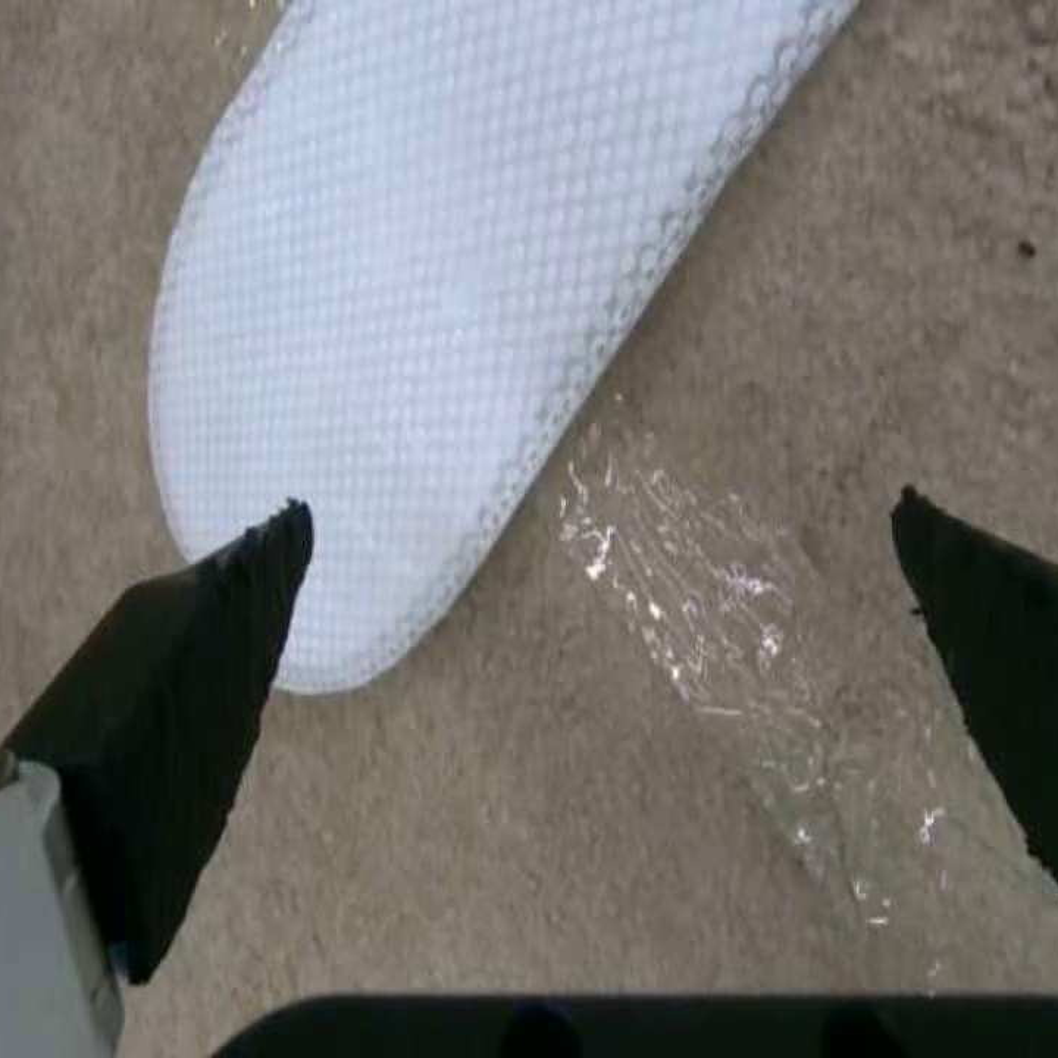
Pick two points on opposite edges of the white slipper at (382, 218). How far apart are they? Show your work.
Physical span ≈ 12.1 cm
Edge pixels: (224, 112), (606, 369)
Span in pixels = √((606 − 224)² + (369 − 112)²) = 460 px
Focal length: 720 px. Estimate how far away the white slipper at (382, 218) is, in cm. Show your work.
Distance from the camera = focal length × physical span / span in pixels = 720 × 12.1 / 460 = 18.9 cm
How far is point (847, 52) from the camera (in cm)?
14.0
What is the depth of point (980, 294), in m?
0.13
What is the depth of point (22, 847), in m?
0.06
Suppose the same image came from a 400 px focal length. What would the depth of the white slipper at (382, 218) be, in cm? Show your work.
Distance from the camera = focal length × physical span / span in pixels = 400 × 12.1 / 460 = 10.5 cm
